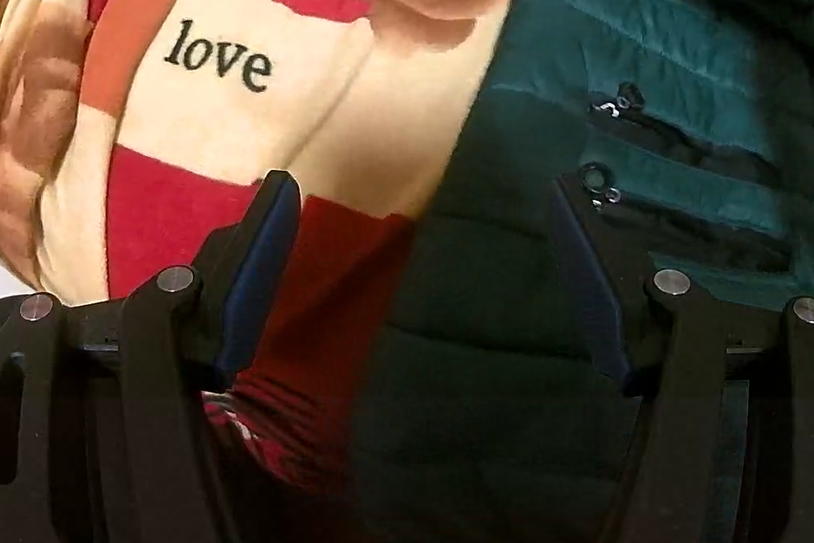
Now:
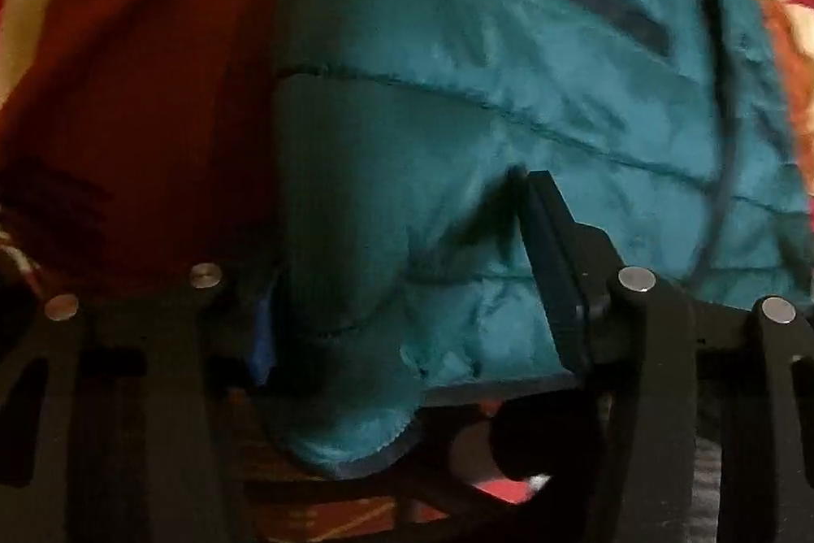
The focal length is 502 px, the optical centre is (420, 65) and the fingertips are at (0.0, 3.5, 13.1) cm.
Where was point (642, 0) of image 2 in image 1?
[762, 226]
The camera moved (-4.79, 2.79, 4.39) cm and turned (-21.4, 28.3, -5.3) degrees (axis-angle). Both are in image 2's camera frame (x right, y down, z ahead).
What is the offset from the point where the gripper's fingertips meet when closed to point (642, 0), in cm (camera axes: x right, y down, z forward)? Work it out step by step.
Same point in image 1: (762, 226)
Lens distortion: too large to triangulate
Estimated depth ≈ 18.9 cm
Right of the camera ≈ 9.1 cm
Down from the camera ≈ -2.6 cm
From the fingertips = (right, down, depth) − fingertips = (9.1, -2.6, 18.9) − (0.0, 3.5, 13.1) = (9.1, -6.1, 5.8) cm
Would closing now pinch that exact spot? no
